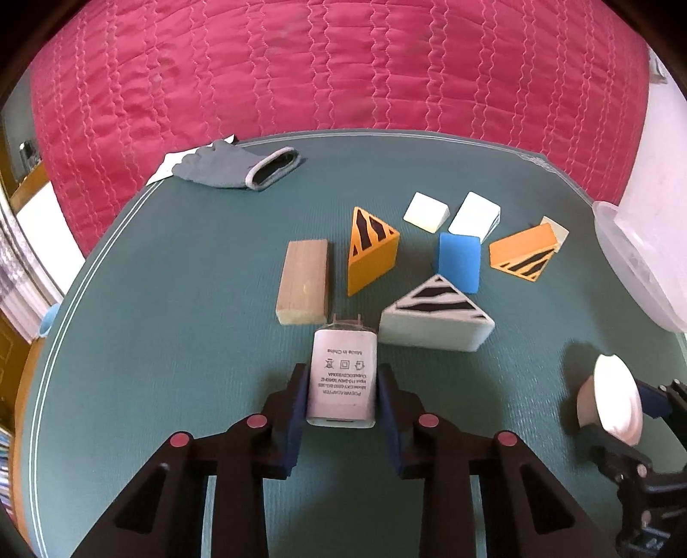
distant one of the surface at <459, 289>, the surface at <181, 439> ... surface at <459, 289>
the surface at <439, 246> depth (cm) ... 16.1
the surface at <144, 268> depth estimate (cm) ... 18.7
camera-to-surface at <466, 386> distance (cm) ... 12.4
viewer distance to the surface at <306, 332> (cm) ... 14.7
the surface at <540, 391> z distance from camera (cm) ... 11.7
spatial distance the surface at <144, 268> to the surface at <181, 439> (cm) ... 19.3
